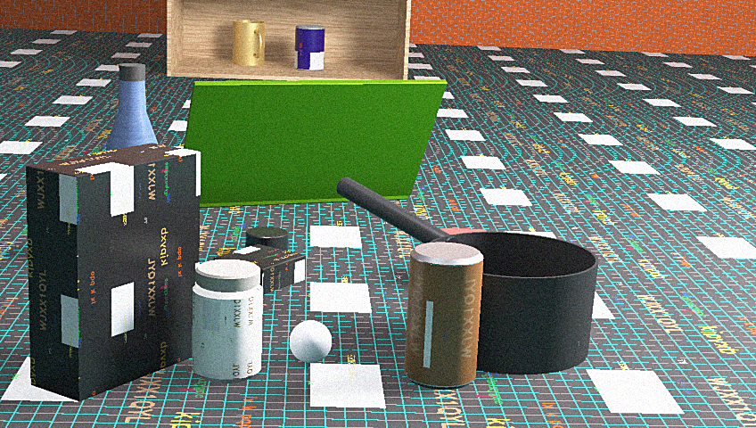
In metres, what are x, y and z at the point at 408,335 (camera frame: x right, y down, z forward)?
(0.028, 0.110, 1.154)

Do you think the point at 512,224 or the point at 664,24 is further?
the point at 664,24

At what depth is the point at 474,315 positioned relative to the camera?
1.142 metres

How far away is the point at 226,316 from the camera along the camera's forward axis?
111.9 centimetres

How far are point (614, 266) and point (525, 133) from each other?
93.9 cm

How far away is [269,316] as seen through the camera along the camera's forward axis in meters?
1.330

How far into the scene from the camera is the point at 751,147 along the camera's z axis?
2442 mm

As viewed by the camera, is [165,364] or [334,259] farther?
[334,259]

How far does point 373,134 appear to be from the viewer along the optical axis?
1.768 meters

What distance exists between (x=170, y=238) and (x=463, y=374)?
0.290m

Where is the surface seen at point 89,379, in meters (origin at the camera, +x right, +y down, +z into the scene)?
(-0.247, 0.141, 1.090)

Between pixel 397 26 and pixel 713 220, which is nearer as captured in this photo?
pixel 713 220

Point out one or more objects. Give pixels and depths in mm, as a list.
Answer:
- box [110, 266]: 1088 mm
- jar [226, 321]: 1121 mm

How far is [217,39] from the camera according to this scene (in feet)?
10.939

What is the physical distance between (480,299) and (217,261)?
0.805 ft

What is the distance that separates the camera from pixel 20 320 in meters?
1.282

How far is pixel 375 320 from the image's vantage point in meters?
1.331

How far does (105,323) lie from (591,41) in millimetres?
3158
